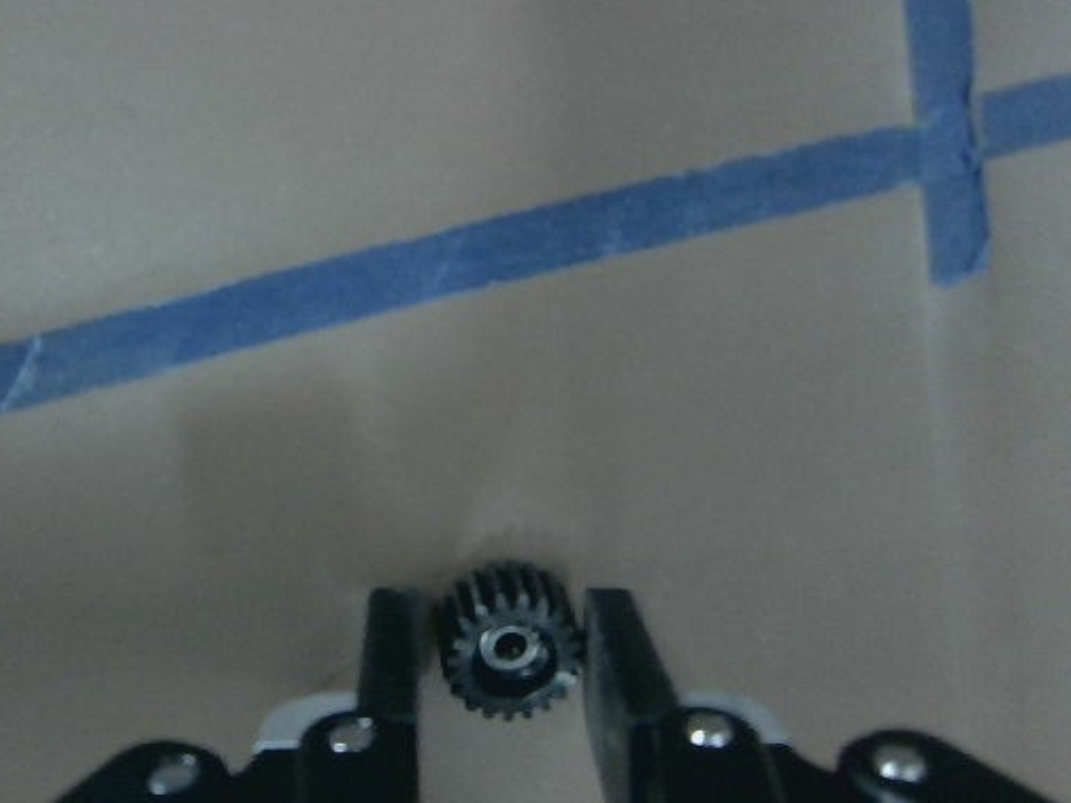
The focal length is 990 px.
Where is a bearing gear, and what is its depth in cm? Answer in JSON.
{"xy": [509, 633], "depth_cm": 15.5}
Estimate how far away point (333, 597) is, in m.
0.156
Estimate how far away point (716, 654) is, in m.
0.164
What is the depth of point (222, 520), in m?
0.151
